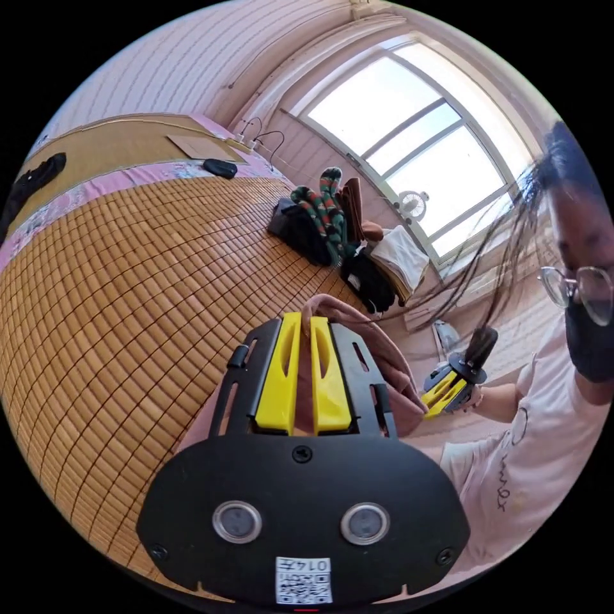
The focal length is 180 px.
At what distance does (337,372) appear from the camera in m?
0.081

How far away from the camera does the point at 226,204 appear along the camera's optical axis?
0.491 m

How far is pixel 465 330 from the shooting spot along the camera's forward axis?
1.250 m

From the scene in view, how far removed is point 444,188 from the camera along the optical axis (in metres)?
1.057

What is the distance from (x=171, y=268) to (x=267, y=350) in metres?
0.354

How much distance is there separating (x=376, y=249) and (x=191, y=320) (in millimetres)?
663

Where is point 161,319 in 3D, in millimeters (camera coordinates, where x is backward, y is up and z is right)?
(-251, -10, -261)

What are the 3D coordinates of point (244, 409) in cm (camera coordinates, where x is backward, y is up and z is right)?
(-6.2, -3.8, -2.6)

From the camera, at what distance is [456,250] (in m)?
1.316

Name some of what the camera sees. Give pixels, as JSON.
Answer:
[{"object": "pink long sleeve", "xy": [384, 358]}, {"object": "window", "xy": [416, 140]}]

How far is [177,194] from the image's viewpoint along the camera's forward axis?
14.44 inches

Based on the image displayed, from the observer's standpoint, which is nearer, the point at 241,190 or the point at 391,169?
the point at 241,190

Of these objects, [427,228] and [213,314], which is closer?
[213,314]

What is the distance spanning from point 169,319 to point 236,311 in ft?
0.462

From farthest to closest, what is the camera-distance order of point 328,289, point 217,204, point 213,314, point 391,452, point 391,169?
1. point 391,169
2. point 328,289
3. point 217,204
4. point 213,314
5. point 391,452

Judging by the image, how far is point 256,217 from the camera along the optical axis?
56.1 centimetres

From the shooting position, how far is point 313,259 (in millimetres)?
668

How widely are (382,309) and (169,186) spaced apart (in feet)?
3.043
